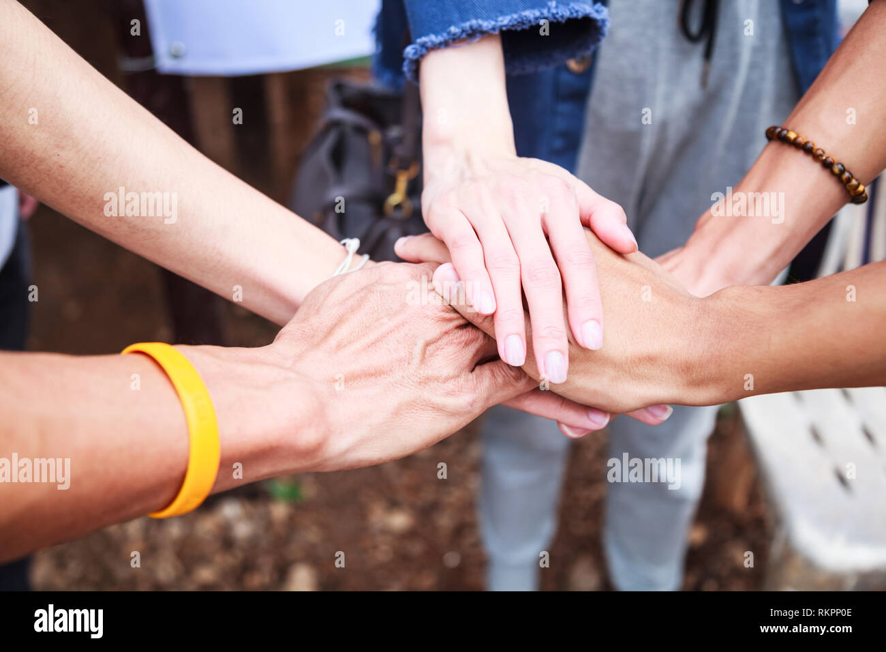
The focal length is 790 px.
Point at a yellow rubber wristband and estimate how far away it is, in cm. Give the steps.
Location: (195, 427)
Endpoints: (176, 348), (200, 503)
Span in pixels = sqrt((200 - 176)**2 + (503 - 348)**2) = 157 px
Real span ~ 6.4 cm
Distance = focal length * real span / span in pixels = 790 * 6.4 / 157 = 32.2 cm
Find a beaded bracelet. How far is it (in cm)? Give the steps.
Location: (821, 159)
Endpoints: (773, 125), (867, 195)
Span in pixels = sqrt((867 - 773)**2 + (195 - 125)**2) = 117 px
Real span ~ 6.4 cm
Distance = focal length * real span / span in pixels = 790 * 6.4 / 117 = 43.2 cm
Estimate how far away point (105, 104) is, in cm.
41.9
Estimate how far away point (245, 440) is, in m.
0.345
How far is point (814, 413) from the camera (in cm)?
53.9
